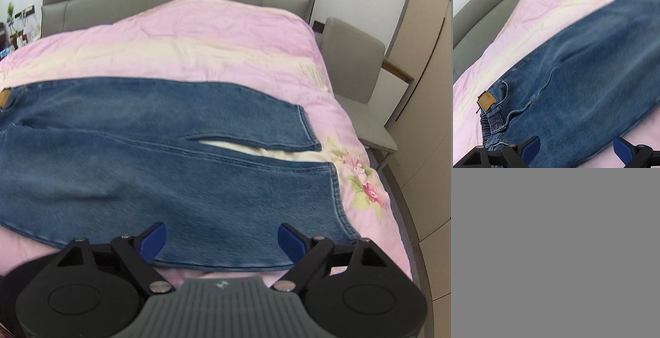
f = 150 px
[request] Would you say the pink bedspread at column 509, row 44 is behind the jeans at column 595, row 74, depth-wise, from the camera's view? Answer yes or no.
[reply] Yes
[request] Please report the distance between the lens and the point at column 621, row 66. [inches]
[reply] ~10.4 in
[request] How far is it from the jeans at column 595, row 74 over to the point at column 594, row 87? [inches]
[reply] ~1.2 in
[request] Can you tell how far the point at column 594, row 87 is from the camera? [inches]
[reply] ~10.5 in
[request] closer to camera: the point at column 529, row 84 or the point at column 562, row 81?
[reply] The point at column 562, row 81
[request] Which object has the greater depth, the point at column 471, row 132 or the point at column 640, row 82?
[reply] The point at column 471, row 132
